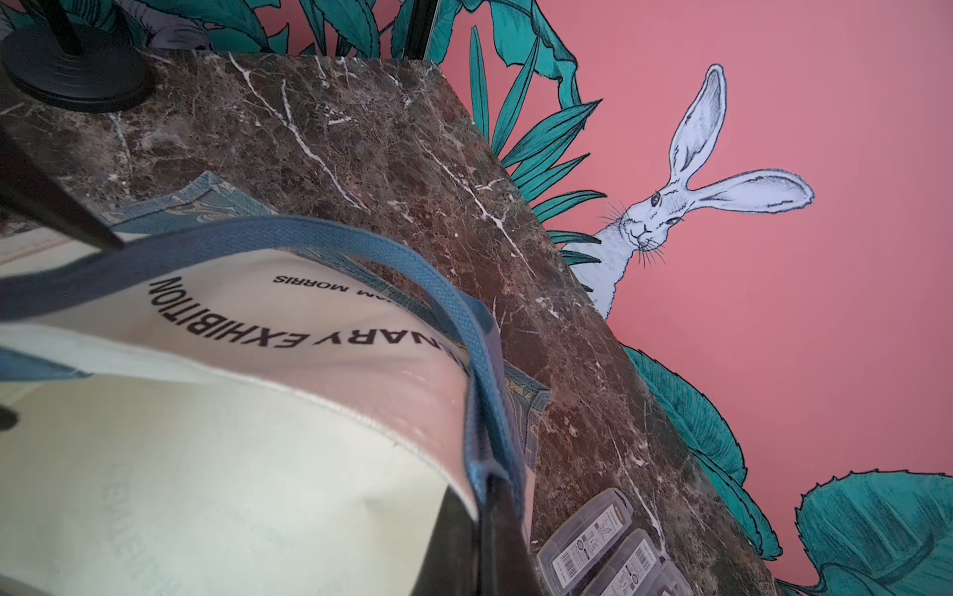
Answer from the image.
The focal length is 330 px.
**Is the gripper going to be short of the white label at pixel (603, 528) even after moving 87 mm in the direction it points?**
Yep

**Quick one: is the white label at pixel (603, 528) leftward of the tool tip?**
Nope

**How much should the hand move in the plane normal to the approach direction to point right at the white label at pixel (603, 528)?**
149 mm right and 295 mm down

